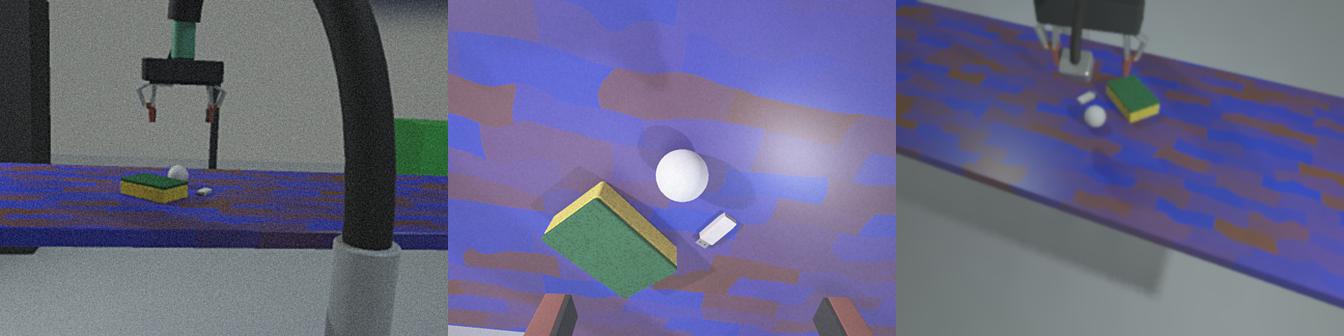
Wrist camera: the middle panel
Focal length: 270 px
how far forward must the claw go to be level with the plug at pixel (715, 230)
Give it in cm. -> The plug at pixel (715, 230) is 12.6 cm ahead.
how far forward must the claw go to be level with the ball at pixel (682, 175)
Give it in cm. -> The ball at pixel (682, 175) is 9.5 cm ahead.
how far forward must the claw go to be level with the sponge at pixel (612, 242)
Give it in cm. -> The sponge at pixel (612, 242) is 10.1 cm ahead.
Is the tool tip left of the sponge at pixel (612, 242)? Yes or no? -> no
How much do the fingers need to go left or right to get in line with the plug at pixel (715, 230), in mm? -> For the plug at pixel (715, 230): 32 mm to the right.
